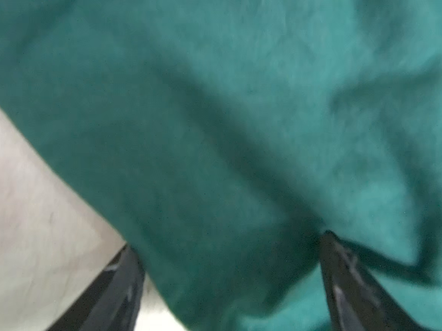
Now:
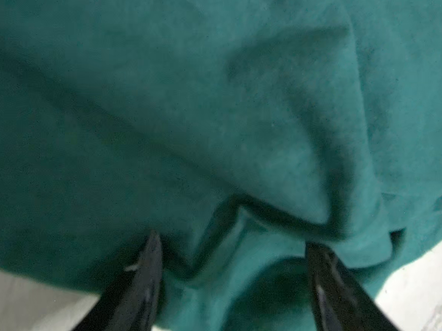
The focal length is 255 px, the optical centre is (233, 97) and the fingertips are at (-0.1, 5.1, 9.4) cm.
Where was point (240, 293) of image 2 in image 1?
[314, 329]
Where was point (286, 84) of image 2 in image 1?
[386, 124]
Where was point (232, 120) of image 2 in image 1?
[331, 148]
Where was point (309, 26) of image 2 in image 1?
[411, 73]
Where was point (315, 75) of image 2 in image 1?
[416, 120]
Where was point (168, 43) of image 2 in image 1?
[284, 75]
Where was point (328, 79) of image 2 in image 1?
[430, 125]
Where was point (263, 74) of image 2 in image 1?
[364, 112]
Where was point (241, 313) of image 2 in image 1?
out of view
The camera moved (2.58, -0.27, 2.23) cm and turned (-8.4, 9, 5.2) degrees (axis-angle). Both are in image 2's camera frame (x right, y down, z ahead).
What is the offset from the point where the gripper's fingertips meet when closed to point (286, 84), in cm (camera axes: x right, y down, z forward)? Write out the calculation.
Match in image 1: (386, 124)
Lens distortion: small
With the camera's turn undone = (386, 124) rotated by (8.4, -9, -5.2) degrees = (336, 75)
Disparity in x = 336 - 286 = 50 px
Pixels from centre = 336 - 233 = 103 px
Depth = (focal length * move right - pixels from centre * move ahead) / disparity = (255 * 2.58 - 103 * 2.23) / 50 = (657.9 - 229.69) / 50 = 428.21 / 50 = 8.6 cm
Right of the camera = (x - centre x) * depth / focal length = (286 - 233) * 8.6 / 255 = 1.8 cm
Down from the camera = (y - centre y) * depth / focal length = (84 - 97) * 8.6 / 255 = -0.4 cm
From the fingertips = (right, down, depth) - fingertips = (1.8, -0.4, 8.6) - (-0.1, 5.1, 9.4) = (1.9, -5.5, -0.8) cm
Between the fingers? no
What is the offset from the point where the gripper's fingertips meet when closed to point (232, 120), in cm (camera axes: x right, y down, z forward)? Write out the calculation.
Match in image 1: (331, 148)
Lens distortion: small
With the camera's turn undone = (331, 148) rotated by (8.4, -9, -5.2) degrees = (288, 102)
Disparity in x = 288 - 232 = 56 px
Pixels from centre = 288 - 233 = 55 px
Depth = (focal length * move right - pixels from centre * move ahead) / disparity = (255 * 2.58 - 55 * 2.23) / 56 = (657.9 - 122.65) / 56 = 535.25 / 56 = 9.6 cm
Right of the camera = (x - centre x) * depth / focal length = (232 - 233) * 9.6 / 255 = 0.0 cm
Down from the camera = (y - centre y) * depth / focal length = (120 - 97) * 9.6 / 255 = 0.9 cm
From the fingertips = (right, down, depth) - fingertips = (0.0, 0.9, 9.6) - (-0.1, 5.1, 9.4) = (0.1, -4.2, 0.2) cm
Between the fingers? no
